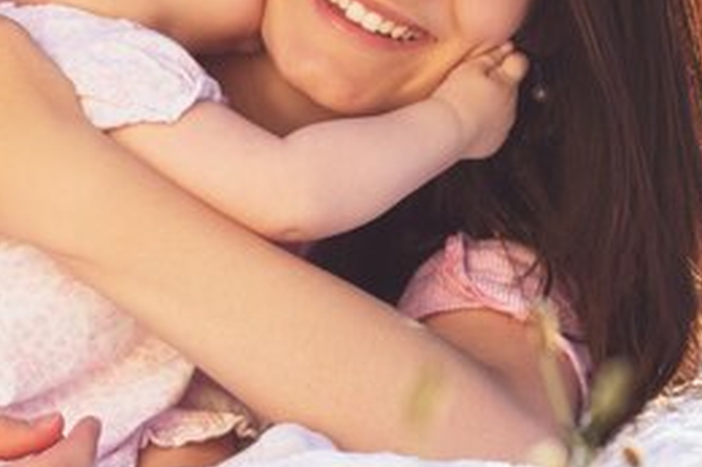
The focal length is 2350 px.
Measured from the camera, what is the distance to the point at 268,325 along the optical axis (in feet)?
8.37

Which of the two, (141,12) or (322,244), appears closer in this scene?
(141,12)

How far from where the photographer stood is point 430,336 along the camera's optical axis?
2.66 m

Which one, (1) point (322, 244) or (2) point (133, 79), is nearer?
(2) point (133, 79)

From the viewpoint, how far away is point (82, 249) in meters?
2.49

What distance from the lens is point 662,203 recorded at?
115 inches

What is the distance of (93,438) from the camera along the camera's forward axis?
2.40 metres

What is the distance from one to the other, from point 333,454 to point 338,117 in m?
0.63

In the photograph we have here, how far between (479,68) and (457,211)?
32cm

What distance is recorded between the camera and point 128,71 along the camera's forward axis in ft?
8.40

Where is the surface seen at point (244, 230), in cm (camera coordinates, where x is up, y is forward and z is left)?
(0, 255, 12)

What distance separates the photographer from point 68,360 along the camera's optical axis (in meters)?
2.62

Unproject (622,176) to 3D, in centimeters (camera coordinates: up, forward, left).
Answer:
(7, 290, -34)

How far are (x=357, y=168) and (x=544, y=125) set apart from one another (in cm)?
52

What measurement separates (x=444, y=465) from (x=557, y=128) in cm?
74

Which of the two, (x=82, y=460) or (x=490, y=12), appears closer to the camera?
(x=82, y=460)

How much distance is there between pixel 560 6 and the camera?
292 cm

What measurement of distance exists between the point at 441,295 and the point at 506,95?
310mm

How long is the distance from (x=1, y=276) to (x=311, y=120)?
54 cm

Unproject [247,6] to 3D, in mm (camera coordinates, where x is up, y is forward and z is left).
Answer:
(271, 2808, 124)

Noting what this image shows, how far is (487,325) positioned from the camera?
2.93 meters
